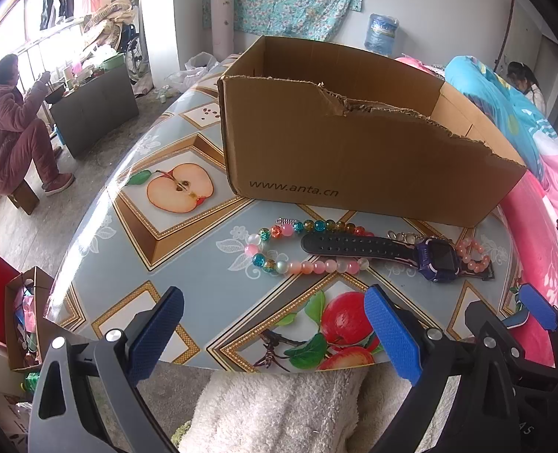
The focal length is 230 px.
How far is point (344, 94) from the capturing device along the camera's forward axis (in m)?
0.30

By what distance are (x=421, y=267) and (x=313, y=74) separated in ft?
0.97

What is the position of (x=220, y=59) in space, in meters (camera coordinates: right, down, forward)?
(-0.516, -1.484, 1.563)

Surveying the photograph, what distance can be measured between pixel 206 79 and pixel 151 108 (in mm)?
1223

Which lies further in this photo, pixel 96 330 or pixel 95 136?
pixel 95 136

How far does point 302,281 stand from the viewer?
0.17m

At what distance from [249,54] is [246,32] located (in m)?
2.10

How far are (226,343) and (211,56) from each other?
2006 mm

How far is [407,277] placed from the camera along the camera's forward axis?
0.17 m

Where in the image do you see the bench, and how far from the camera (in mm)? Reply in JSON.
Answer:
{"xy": [207, 257], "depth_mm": 172}

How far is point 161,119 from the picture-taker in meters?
0.28

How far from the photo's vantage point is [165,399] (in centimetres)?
43.1

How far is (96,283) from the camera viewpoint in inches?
5.64

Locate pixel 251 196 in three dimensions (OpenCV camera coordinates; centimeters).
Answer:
(-2.5, -2.7, 20.5)

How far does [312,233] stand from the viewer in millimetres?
188

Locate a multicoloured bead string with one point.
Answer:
[284,246]

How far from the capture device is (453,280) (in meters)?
0.17

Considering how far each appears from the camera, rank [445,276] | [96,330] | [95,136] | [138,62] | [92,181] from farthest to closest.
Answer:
1. [138,62]
2. [95,136]
3. [92,181]
4. [445,276]
5. [96,330]

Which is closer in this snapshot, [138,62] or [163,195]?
[163,195]
